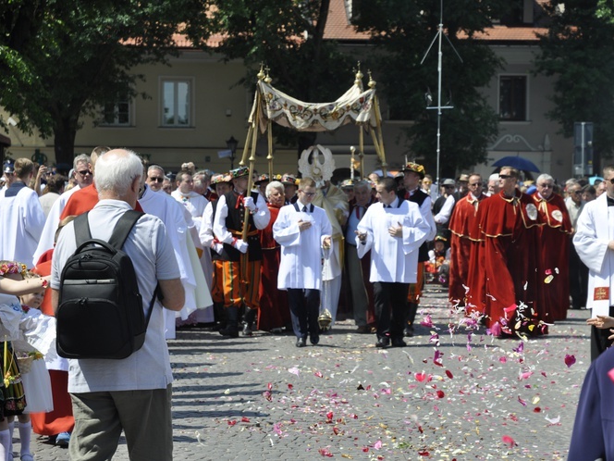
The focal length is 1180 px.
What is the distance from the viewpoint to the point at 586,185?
767 inches

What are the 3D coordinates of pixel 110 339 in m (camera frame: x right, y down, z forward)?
(-0.80, 0.44, 4.79)

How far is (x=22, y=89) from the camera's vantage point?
2500cm

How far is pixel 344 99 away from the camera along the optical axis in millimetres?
17764

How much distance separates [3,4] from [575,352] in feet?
54.4

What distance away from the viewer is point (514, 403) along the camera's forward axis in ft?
31.5

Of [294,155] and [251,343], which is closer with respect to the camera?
[251,343]

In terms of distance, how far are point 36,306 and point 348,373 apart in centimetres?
485

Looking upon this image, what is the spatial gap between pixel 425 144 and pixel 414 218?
2956 centimetres

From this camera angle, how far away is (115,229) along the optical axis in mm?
4936

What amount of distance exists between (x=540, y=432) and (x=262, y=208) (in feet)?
23.9

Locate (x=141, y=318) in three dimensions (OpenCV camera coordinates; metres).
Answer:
(-0.69, 0.36, 4.86)

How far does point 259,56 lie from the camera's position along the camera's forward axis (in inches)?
1598

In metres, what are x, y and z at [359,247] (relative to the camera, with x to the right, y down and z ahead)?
(0.61, 0.20, 13.77)

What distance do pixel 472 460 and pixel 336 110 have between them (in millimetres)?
10695

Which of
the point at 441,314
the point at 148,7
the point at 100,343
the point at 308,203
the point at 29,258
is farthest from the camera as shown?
the point at 148,7

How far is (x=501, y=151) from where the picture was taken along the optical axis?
48637 millimetres

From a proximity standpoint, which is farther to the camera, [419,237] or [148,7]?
[148,7]

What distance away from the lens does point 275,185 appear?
1523cm

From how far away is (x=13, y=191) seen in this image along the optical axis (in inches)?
467

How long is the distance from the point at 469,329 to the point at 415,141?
94.7ft

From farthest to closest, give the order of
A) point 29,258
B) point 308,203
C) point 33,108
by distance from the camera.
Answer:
point 33,108, point 308,203, point 29,258

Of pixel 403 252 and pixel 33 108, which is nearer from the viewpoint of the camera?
pixel 403 252
